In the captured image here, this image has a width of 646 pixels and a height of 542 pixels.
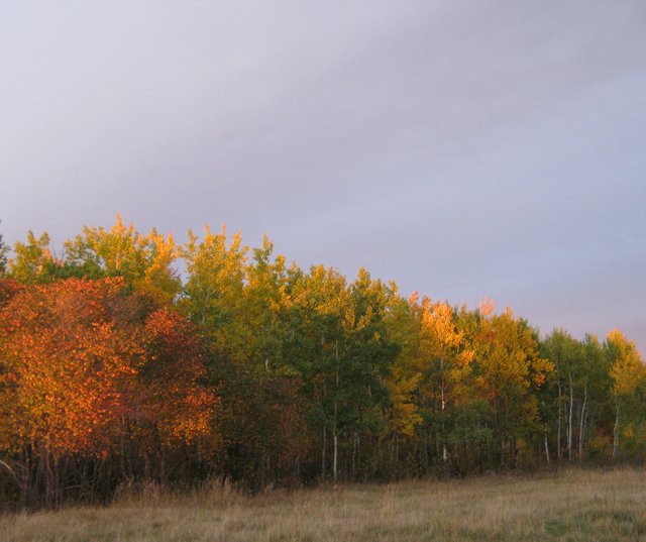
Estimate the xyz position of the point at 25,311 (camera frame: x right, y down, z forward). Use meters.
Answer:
(-10.00, 1.36, 20.06)

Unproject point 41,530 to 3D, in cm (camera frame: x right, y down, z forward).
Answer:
(-659, 608, 1398)

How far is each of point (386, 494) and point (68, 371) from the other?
1368 cm

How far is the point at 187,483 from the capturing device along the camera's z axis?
25.1 meters

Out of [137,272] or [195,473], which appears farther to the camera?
[137,272]

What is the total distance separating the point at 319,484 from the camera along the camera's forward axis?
30.8 meters

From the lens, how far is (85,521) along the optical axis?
15.9m

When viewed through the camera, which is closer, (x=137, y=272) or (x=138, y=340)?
(x=138, y=340)

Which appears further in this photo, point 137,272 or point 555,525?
point 137,272

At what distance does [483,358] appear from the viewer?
4931 cm

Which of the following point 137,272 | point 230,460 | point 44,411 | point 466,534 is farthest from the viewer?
point 137,272

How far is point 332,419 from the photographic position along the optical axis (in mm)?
34562

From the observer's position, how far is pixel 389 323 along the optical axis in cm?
4231

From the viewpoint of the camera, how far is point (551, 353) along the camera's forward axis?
5912 centimetres

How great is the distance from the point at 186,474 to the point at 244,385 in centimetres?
541

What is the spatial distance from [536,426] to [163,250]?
3511 cm

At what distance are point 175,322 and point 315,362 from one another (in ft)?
43.6

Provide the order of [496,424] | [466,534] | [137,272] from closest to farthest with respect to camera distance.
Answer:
[466,534], [137,272], [496,424]

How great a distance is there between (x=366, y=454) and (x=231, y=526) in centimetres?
2677

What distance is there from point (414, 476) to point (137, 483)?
2351 centimetres

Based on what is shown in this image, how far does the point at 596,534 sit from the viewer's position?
12.2 m

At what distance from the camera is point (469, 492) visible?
26969 millimetres

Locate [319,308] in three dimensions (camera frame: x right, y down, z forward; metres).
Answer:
(-0.21, 2.24, 35.84)
